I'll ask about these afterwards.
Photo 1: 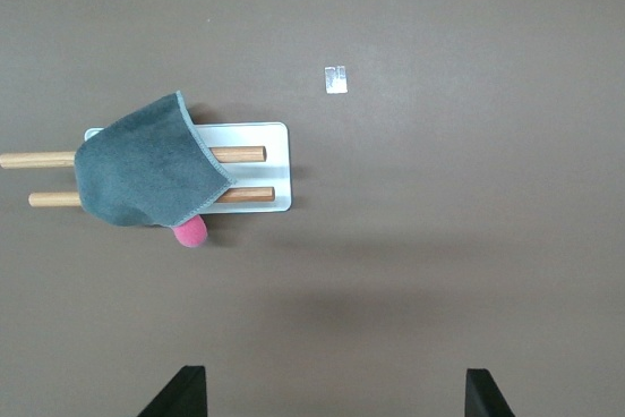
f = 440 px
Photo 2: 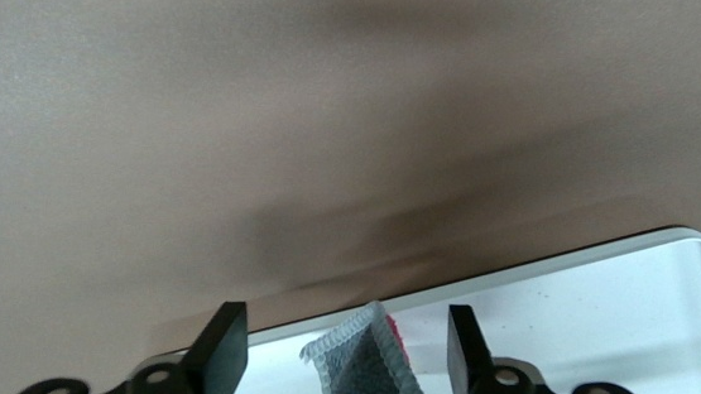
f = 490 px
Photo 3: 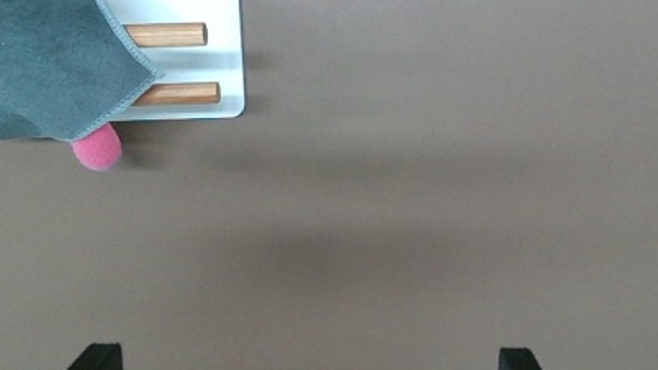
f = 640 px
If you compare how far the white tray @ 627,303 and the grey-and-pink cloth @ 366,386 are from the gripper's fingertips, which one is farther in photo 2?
the white tray
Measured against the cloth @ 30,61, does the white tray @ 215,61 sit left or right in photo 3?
right
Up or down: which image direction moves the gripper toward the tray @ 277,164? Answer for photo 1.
up
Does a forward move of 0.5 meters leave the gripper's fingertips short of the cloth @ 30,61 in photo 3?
no
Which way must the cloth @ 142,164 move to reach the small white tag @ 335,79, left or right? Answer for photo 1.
right
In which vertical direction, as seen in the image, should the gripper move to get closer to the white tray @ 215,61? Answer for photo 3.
up
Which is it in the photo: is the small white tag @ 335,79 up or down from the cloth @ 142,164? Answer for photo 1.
up
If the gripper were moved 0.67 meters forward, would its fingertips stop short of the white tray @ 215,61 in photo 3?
no
